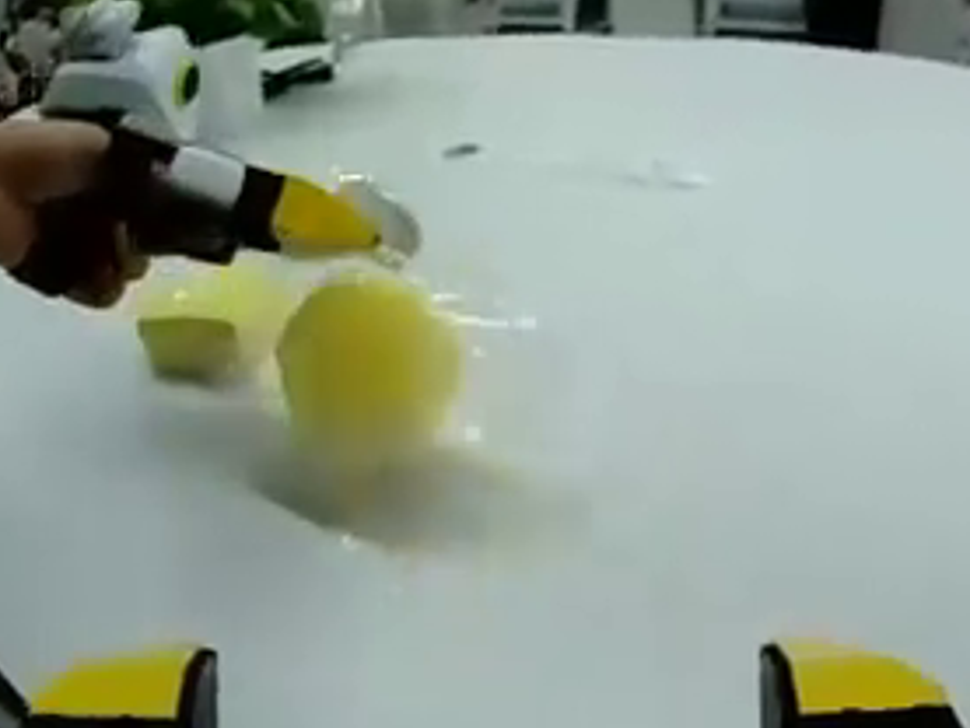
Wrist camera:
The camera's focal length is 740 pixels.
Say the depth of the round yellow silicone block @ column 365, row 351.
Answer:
316 mm
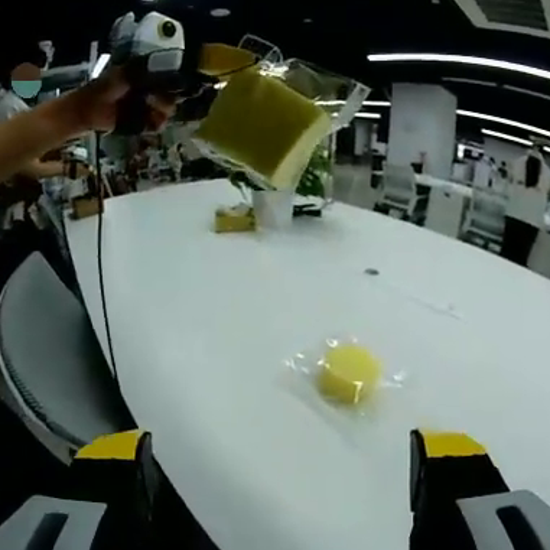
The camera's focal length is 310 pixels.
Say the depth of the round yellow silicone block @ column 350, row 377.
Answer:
360 mm
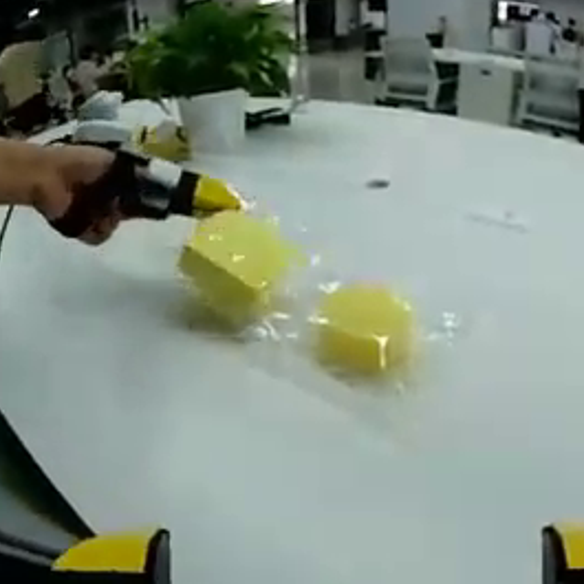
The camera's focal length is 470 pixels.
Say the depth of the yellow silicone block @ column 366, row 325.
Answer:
356 mm
